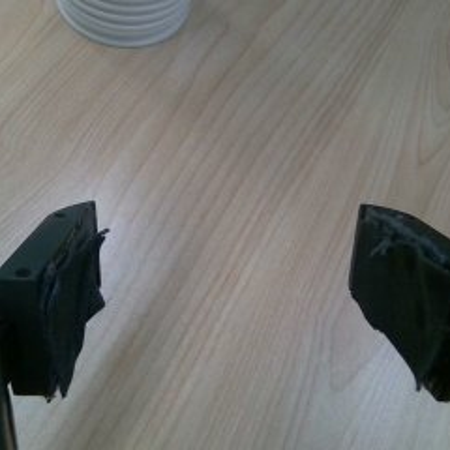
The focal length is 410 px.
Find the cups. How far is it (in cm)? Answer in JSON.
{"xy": [124, 19], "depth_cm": 19.8}
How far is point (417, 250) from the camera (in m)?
0.08
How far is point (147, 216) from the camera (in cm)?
17.8
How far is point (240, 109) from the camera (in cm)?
20.8
